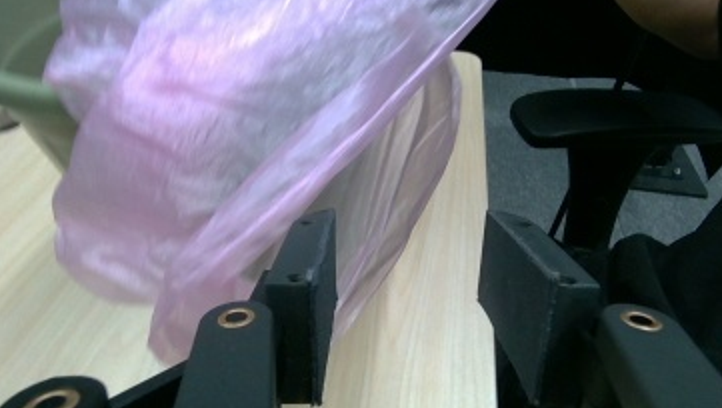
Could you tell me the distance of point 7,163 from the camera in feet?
1.416

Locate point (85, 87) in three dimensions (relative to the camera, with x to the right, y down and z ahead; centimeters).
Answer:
(-8.7, -3.7, 14.0)

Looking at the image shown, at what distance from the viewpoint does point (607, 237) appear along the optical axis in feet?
2.067

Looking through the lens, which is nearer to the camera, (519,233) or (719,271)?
(519,233)

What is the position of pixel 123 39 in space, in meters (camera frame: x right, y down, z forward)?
(-0.076, -0.053, 0.141)

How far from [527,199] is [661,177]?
0.476m

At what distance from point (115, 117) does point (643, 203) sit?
1.520 meters

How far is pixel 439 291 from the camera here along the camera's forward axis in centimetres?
32.2

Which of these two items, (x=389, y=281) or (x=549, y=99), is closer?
(x=389, y=281)

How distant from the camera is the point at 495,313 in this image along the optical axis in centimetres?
9.6

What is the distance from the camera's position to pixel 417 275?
33.2 cm

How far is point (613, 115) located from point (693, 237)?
18.5 centimetres

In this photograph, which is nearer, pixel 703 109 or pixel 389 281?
pixel 389 281

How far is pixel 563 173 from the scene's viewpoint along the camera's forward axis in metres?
1.392

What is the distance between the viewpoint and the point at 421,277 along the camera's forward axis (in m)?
0.331

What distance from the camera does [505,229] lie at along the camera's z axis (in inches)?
3.61

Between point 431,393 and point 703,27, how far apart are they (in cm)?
43.3
